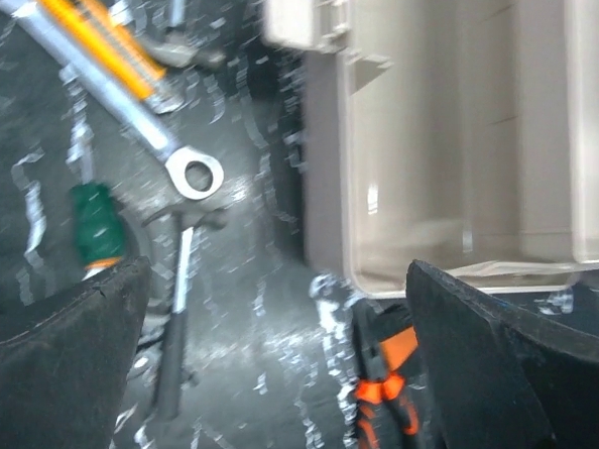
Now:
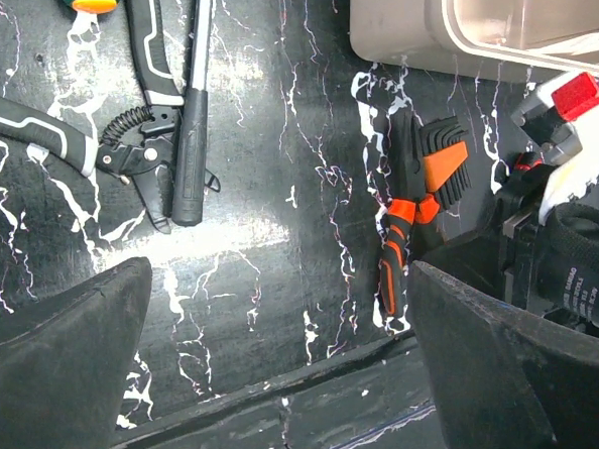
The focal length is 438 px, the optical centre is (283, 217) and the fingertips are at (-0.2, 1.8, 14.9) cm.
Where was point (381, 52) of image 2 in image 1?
[326, 271]
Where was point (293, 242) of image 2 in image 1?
[263, 423]
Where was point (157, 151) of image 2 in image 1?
[148, 359]
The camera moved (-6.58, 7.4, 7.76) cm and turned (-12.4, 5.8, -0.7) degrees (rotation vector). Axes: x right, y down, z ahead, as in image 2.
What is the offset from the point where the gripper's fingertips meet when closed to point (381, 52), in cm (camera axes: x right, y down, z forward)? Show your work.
Match in image 1: (326, 271)
Lens distortion: small
Without the rotation = (326, 271) rotated by (12.4, -5.8, 0.7) degrees = (281, 176)
Parallax in y = 176 - 52 = 124 px
Pixels from centre = 176 - 217 = -41 px
Depth = (focal length * move down - pixels from centre * move ahead) / parallax = (438 * 7.4 - (-41) * 7.76) / 124 = (3241.2 - (-318.16)) / 124 = 3559.36 / 124 = 28.7 cm
Right of the camera = (x - centre x) * depth / focal length = (381 - 283) * 28.7 / 438 = 6.4 cm
Down from the camera = (y - centre y) * depth / focal length = (52 - 217) * 28.7 / 438 = -10.8 cm
From the fingertips = (right, down, depth) - fingertips = (6.4, -10.8, 28.7) - (-0.2, 1.8, 14.9) = (6.6, -12.6, 13.8) cm
Between the fingers? no
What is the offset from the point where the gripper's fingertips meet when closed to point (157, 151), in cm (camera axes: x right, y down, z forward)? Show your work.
Match in image 1: (148, 359)
Lens distortion: small
Without the rotation = (148, 359) rotated by (12.4, -5.8, 0.7) degrees = (104, 261)
Parallax in y = 261 - 151 = 110 px
Pixels from centre = 261 - 217 = 44 px
Depth = (focal length * move down - pixels from centre * move ahead) / parallax = (438 * 7.4 - 44 * 7.76) / 110 = (3241.2 - 341.44) / 110 = 2899.76 / 110 = 26.4 cm
Right of the camera = (x - centre x) * depth / focal length = (157 - 283) * 26.4 / 438 = -7.6 cm
Down from the camera = (y - centre y) * depth / focal length = (151 - 217) * 26.4 / 438 = -4.0 cm
From the fingertips = (right, down, depth) - fingertips = (-7.6, -4.0, 26.4) - (-0.2, 1.8, 14.9) = (-7.4, -5.8, 11.5) cm
Between the fingers? no
